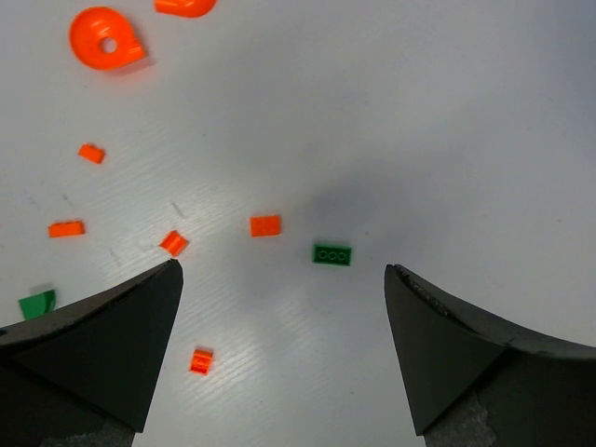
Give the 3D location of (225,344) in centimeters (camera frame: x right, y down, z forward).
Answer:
(-6.0, 10.1, 31.0)

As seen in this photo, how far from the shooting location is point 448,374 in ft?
0.290

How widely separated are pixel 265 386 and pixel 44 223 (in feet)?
0.749

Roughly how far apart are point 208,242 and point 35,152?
0.155 meters

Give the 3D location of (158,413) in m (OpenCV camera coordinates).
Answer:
(-0.117, 0.159, 0.307)

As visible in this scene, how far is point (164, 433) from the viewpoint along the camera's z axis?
308 millimetres

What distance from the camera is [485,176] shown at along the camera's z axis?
0.326m

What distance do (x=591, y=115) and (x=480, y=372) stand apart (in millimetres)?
376

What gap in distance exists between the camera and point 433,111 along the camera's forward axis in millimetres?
319

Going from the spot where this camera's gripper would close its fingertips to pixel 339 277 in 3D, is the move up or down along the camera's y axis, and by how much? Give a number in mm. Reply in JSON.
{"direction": "down", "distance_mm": 28}

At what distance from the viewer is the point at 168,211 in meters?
0.301

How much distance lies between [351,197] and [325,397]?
0.177m

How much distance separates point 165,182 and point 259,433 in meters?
0.231

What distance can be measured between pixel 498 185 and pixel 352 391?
0.227 m

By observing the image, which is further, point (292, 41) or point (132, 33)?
point (292, 41)

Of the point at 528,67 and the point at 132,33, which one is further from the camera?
the point at 528,67

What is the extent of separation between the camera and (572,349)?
2.63 inches

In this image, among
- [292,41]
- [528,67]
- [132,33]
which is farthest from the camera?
[528,67]

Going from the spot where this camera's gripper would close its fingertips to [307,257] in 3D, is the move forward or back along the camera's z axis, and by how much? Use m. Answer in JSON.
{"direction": "forward", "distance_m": 0.164}

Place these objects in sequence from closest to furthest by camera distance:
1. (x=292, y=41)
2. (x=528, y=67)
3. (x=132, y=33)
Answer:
(x=132, y=33)
(x=292, y=41)
(x=528, y=67)

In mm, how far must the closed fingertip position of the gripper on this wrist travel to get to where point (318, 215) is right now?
168

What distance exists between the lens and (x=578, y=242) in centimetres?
33.8

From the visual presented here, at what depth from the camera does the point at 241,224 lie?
307 mm

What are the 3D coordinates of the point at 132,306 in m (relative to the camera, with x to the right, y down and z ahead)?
(-0.048, 0.024, 0.106)

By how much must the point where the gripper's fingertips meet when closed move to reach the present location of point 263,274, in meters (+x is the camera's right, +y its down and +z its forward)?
(-0.023, 0.023, 0.161)

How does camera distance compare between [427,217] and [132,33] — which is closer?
[132,33]

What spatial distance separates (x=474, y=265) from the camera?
1.079 ft
